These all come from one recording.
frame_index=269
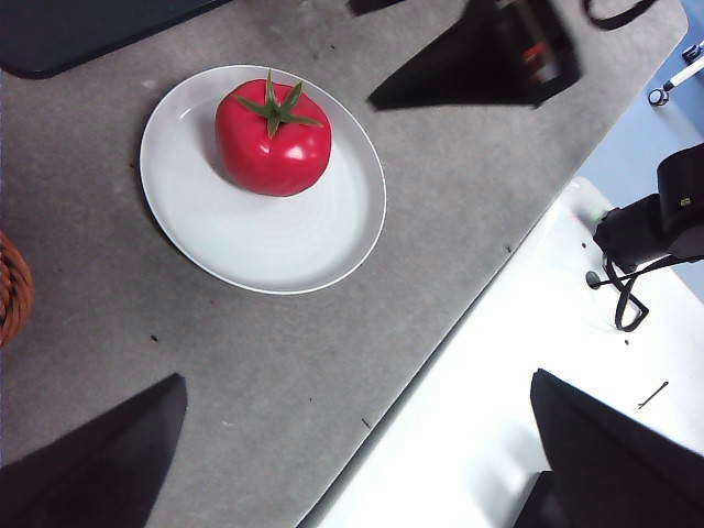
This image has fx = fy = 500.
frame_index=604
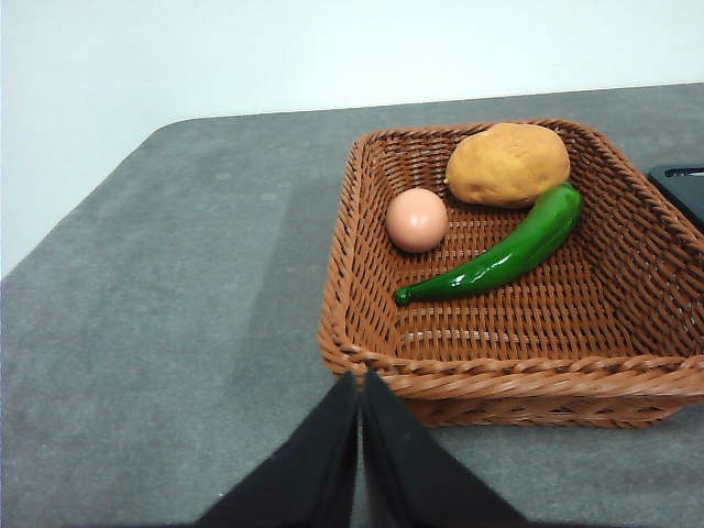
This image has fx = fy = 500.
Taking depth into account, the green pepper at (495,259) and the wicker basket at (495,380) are 13.0 centimeters apart.
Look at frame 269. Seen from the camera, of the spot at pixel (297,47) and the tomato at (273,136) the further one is the spot at pixel (297,47).
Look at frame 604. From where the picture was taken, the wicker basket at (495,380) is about 19.3 centimeters away.
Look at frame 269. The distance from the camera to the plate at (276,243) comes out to 37.9 centimeters.
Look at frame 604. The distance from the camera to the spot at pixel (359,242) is 29.3 centimeters.
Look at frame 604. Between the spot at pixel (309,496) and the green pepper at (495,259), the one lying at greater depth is the green pepper at (495,259).
